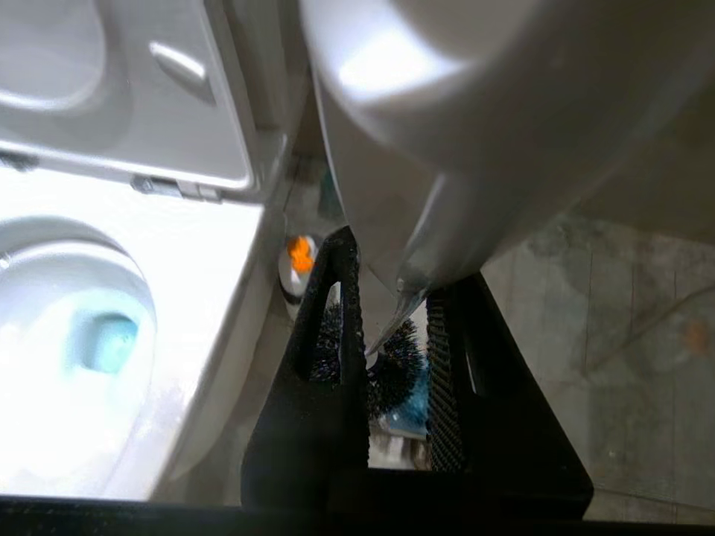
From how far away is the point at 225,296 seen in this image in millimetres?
497

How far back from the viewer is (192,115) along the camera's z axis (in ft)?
1.380

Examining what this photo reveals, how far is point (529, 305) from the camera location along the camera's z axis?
92.7cm

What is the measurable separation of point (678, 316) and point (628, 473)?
1.051 feet

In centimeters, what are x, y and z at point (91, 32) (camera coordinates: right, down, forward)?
(-21.7, -19.2, 38.1)

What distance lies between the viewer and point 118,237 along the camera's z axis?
1.676 ft

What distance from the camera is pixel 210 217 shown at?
52.3 centimetres

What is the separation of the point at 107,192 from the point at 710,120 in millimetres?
835

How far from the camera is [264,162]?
19.27 inches

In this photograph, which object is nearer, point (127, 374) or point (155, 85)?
point (155, 85)

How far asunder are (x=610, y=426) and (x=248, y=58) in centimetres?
84.4

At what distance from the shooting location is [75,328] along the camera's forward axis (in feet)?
2.117

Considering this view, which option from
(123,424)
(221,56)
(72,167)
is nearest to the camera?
(221,56)

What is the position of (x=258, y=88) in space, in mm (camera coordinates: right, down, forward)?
(-87, -157, 416)

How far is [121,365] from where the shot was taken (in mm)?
644

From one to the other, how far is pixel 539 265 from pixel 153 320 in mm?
725

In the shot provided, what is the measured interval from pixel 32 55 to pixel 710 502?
1132 mm

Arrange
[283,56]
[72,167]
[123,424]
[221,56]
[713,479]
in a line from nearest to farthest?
[221,56], [283,56], [72,167], [123,424], [713,479]

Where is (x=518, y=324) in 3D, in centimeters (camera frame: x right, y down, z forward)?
(30.6, 10.9, 91.6)

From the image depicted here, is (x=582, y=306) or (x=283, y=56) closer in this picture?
(x=283, y=56)

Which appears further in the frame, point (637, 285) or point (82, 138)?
point (637, 285)

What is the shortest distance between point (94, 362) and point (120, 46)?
0.455m

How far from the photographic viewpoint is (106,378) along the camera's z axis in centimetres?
63.3
